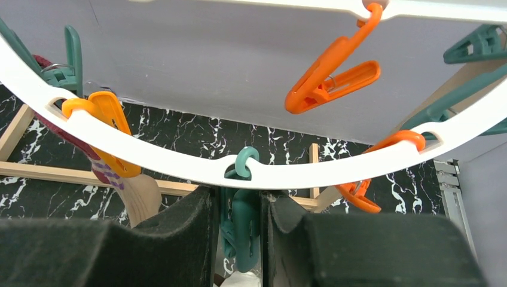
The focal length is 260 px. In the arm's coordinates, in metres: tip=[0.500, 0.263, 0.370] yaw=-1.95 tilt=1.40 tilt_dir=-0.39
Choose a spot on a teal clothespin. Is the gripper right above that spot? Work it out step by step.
Teal clothespin: pixel (240, 200)
Spot straight below the gripper: (230, 257)
Error right in the image ≈ -0.001 m
Error up in the image ≈ -0.022 m, after correcting for the viewing angle (in raw pixels, the point is above the landing spot)
Image right, in the arm's axes = (cos(yaw), sin(yaw)) = (cos(-1.95), sin(-1.95)) = (-0.370, -0.929)
Image up, in the arm's axes = (-sin(yaw), cos(yaw)) = (0.929, -0.370)
Move = error right × image right + error up × image up = -0.001 × (-0.370, -0.929) + (-0.022) × (0.929, -0.370) = (-0.020, 0.009) m
Target = tip + move = (0.500, 0.263) + (-0.020, 0.009) = (0.480, 0.272) m
Distance to move = √((-0.020)² + 0.009²) = 0.022 m
Lined up (within 0.02 m)? 0.022 ≥ 0.02, so no
